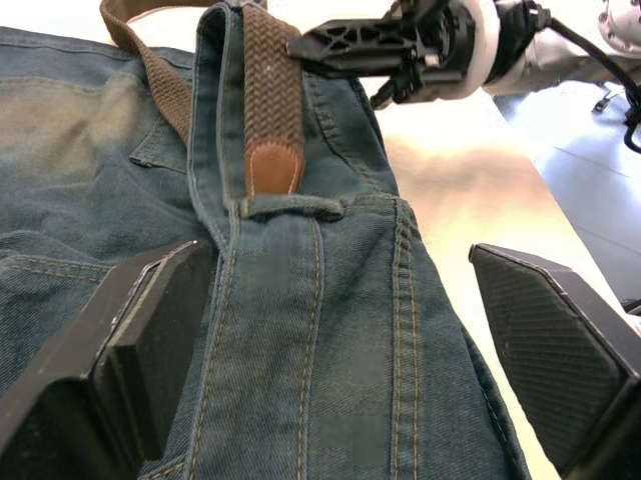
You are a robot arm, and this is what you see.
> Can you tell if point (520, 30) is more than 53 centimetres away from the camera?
Nope.
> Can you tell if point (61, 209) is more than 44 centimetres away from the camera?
Nope.
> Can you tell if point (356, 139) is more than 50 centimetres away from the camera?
Nope.
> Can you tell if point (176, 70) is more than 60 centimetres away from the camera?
Nope.
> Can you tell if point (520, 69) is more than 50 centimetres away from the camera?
Nope.
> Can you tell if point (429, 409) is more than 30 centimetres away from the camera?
Nope.
